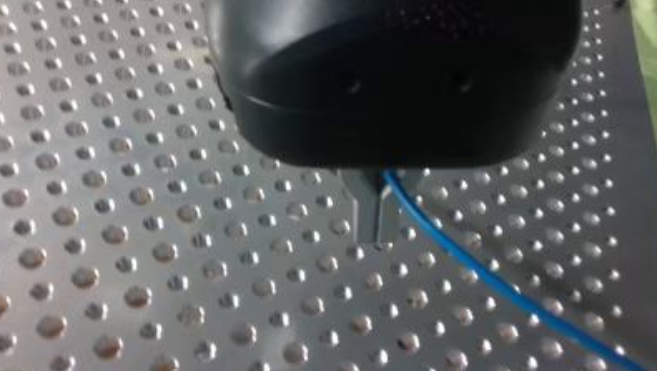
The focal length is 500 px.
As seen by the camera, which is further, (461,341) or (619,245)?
(619,245)

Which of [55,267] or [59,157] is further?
[59,157]

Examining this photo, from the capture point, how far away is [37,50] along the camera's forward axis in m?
0.241

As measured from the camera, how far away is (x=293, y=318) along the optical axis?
19.0 centimetres

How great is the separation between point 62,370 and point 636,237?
26.1 cm

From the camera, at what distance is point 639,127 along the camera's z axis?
31.0 centimetres

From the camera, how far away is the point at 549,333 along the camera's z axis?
210 mm

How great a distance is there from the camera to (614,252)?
0.245 meters

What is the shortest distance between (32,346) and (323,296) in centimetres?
10.1

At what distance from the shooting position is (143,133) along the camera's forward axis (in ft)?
0.741

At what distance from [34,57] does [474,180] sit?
0.217 metres

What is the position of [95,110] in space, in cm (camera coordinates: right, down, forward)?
(-10.3, -3.3, 22.8)

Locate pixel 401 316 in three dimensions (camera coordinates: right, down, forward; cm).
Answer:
(2.9, 5.3, 20.0)

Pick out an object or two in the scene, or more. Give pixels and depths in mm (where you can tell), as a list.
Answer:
- thin blue cable (511, 296)
- perforated table (145, 265): 190 mm

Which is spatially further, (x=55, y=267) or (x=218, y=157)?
(x=218, y=157)

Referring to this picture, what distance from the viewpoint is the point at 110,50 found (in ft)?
0.826

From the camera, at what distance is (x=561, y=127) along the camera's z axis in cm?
29.4

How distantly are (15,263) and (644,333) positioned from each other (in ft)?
0.844
